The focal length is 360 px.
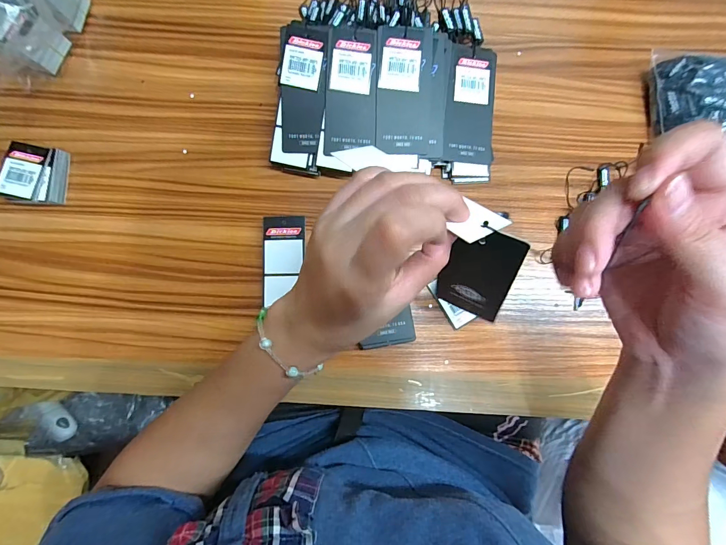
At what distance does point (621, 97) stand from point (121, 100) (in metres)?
0.52

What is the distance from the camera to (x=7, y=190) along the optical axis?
12.92 inches

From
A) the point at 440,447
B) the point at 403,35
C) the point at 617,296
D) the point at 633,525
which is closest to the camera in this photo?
the point at 617,296

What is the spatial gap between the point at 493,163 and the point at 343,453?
0.32 m

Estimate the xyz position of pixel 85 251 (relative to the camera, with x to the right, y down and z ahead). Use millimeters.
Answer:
(-264, -20, 342)

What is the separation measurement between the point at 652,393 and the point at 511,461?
238mm

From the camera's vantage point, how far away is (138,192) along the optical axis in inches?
13.97

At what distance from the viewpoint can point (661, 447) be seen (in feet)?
0.70

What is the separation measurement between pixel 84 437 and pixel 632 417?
1.874ft

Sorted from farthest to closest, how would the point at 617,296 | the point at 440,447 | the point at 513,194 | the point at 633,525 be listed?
1. the point at 440,447
2. the point at 513,194
3. the point at 633,525
4. the point at 617,296

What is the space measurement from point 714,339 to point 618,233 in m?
0.06

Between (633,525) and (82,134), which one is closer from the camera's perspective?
(633,525)

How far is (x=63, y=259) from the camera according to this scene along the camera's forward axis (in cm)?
34.0

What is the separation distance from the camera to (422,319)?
33.8 cm

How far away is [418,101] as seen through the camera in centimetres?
33.1

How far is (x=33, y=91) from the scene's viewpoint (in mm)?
357

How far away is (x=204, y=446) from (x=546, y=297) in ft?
1.04

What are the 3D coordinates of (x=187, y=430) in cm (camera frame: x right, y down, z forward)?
(-12.5, 11.3, 25.6)

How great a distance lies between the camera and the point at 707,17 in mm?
388

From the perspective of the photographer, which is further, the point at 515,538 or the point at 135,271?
the point at 135,271

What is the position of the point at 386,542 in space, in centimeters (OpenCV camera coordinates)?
(1.4, 16.3, 21.7)

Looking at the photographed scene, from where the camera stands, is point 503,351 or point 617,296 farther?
point 503,351

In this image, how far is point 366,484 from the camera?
11.88 inches
